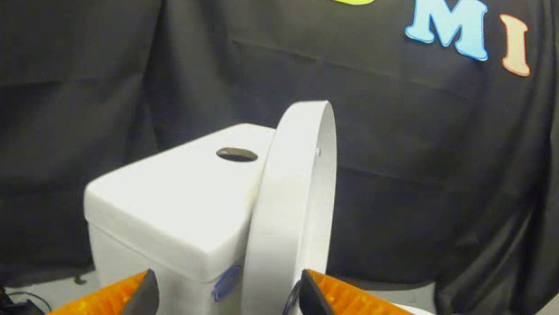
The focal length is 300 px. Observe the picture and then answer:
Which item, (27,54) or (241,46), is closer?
(27,54)

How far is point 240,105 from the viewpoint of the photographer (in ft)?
3.412

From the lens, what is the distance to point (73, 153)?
729mm

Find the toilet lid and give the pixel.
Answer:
(291, 241)

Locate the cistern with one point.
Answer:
(180,213)

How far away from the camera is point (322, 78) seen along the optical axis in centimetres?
100.1

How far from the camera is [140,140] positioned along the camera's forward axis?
977mm

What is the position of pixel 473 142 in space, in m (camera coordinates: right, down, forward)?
(0.756, -0.059, 0.974)

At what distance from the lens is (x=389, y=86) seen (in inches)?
38.67

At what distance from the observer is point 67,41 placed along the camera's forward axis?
617 millimetres

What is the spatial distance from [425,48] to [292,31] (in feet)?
1.648

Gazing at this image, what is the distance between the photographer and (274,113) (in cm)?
103.3

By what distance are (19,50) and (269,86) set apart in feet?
2.676

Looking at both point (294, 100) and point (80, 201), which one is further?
point (294, 100)

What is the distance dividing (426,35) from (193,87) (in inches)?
35.54

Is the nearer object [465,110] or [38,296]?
[38,296]

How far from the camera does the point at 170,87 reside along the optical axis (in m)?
0.982

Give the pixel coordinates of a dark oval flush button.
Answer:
(237, 154)

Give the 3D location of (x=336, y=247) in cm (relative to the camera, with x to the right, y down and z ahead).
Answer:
(23.1, 40.3, 111.1)

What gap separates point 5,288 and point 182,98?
0.987 meters
